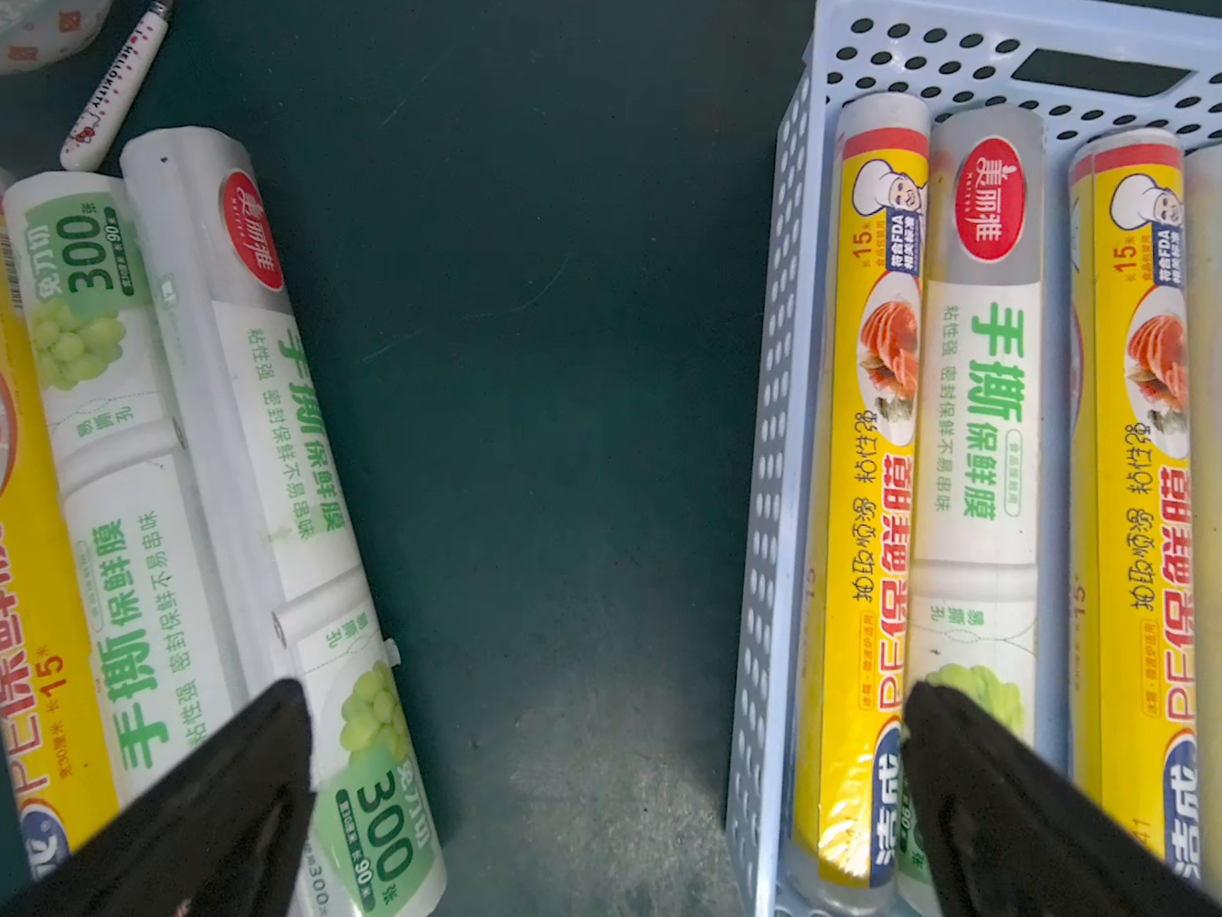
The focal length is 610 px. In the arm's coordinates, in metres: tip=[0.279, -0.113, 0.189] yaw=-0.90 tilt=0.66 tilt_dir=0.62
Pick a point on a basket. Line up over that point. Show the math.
Basket: pixel (1110, 68)
Going straight down, the gripper lands at: (603, 584)
Gap right in the picture ~ 0.209 m
Gap up in the picture ~ 0.198 m
Picture right, in the arm's axes = (cos(yaw), sin(yaw)) = (cos(-0.90), sin(-0.90)) = (0.622, -0.783)
Picture up, in the arm's axes = (-sin(yaw), cos(yaw)) = (0.783, 0.622)
Move = gap right * picture right + gap up * picture up = 0.209 * (0.622, -0.783) + 0.198 * (0.783, 0.622) = (0.285, -0.040) m
New position = tip + move = (0.279, -0.113) + (0.285, -0.040) = (0.564, -0.153) m
Distance to move = sqrt(0.285**2 + (-0.040)**2) = 0.288 m
Lined up before moving (within 0.02 m)? 0.288 >= 0.02, so no
